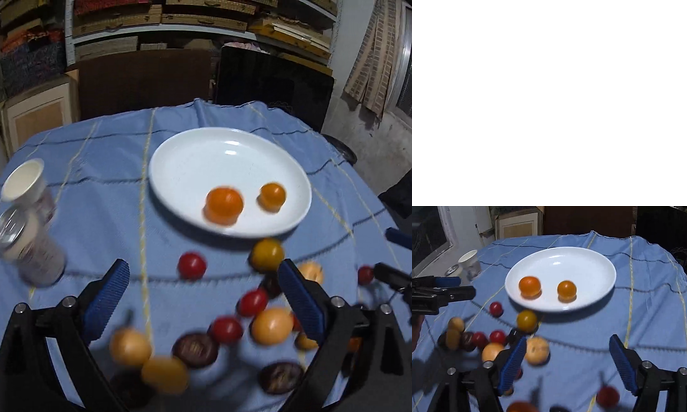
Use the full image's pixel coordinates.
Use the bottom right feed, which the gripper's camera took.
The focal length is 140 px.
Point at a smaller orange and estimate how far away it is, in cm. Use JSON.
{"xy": [566, 289], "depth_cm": 26.3}
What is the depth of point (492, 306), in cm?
25.5
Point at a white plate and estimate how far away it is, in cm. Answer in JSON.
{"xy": [590, 264], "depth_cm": 36.4}
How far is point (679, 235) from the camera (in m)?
0.781
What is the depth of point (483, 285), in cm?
35.4
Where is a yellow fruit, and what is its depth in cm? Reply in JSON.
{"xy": [527, 320], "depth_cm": 21.7}
